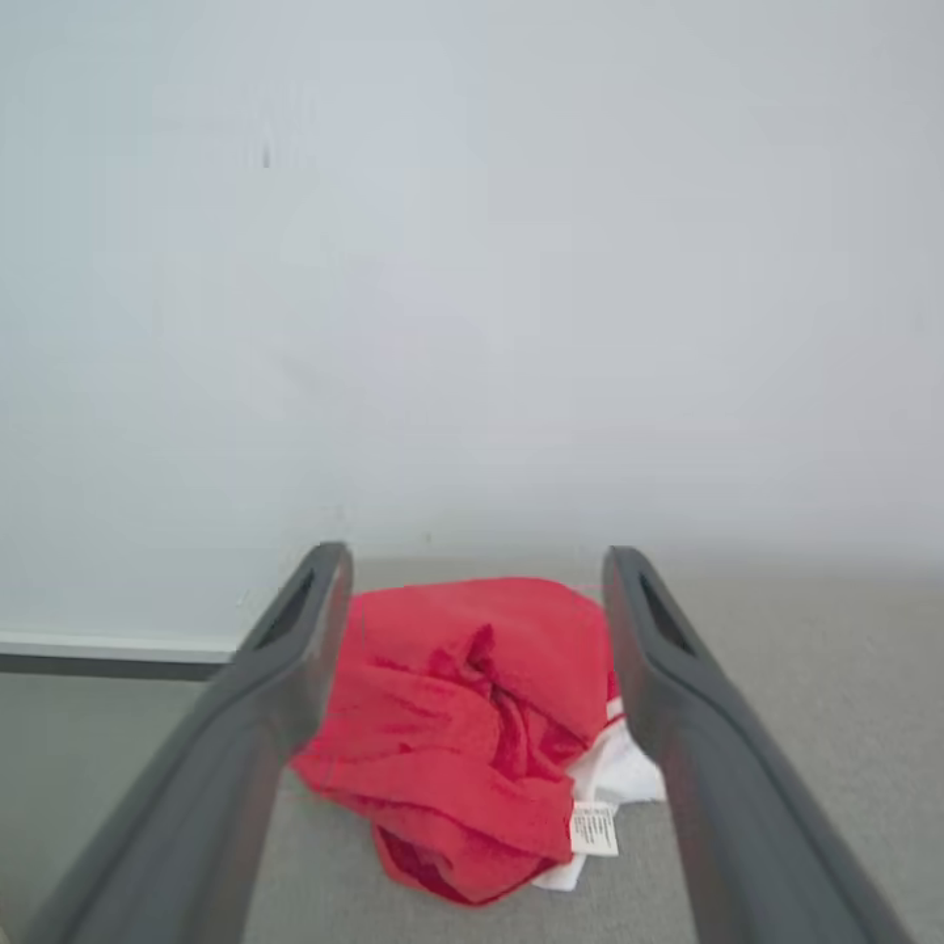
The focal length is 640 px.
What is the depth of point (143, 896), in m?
0.056
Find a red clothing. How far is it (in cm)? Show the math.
Location: (472, 690)
Opposite edges: (411, 886), (494, 579)
Apparent size = √((494 − 411)² + (886 − 579)²) = 318 px
True size ≈ 16.4 cm
Distance from the camera = focal length × true size / apparent size = 640 × 16.4 / 318 = 33.0 cm
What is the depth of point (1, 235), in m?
0.450
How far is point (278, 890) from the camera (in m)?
0.327
